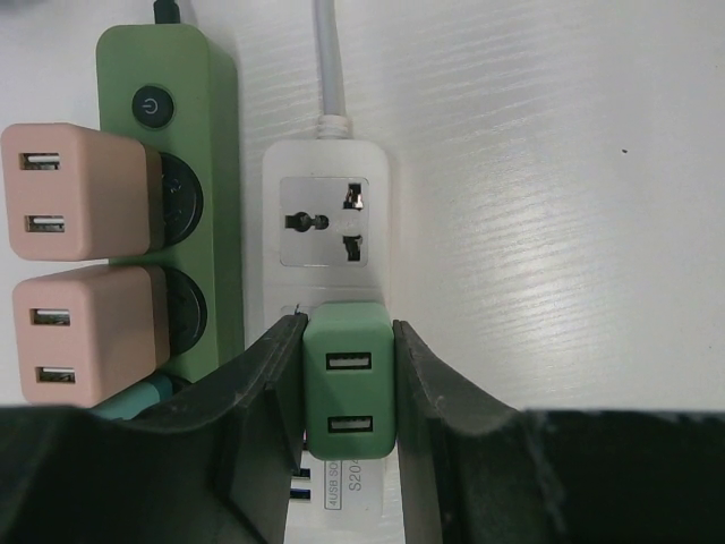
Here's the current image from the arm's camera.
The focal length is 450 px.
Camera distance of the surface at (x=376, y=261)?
0.17 meters
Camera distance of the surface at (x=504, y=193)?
0.19 meters
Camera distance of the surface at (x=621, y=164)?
0.19 meters
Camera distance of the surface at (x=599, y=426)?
0.03 meters
